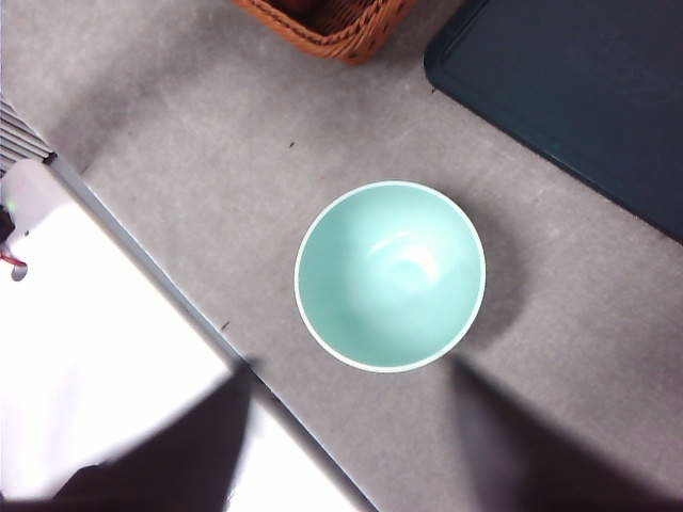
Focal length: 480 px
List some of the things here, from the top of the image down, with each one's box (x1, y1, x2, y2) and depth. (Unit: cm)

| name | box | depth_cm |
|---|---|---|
| brown wicker basket | [234, 0, 416, 64] | 33.5 |
| dark green tray | [425, 0, 683, 241] | 33.8 |
| mint green bowl | [295, 181, 486, 372] | 34.5 |

